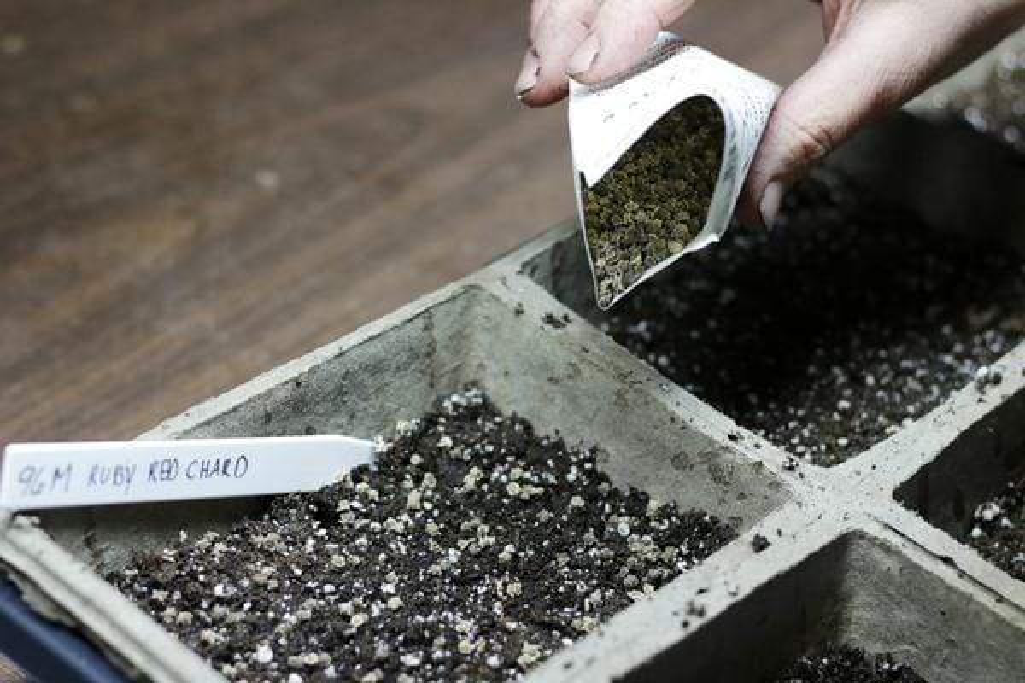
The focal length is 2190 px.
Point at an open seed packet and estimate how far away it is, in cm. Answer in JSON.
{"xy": [661, 159], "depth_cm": 61.1}
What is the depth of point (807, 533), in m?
0.564
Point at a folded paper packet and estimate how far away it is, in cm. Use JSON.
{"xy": [651, 105], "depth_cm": 57.4}
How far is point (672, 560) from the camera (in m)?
0.589
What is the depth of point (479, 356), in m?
0.648
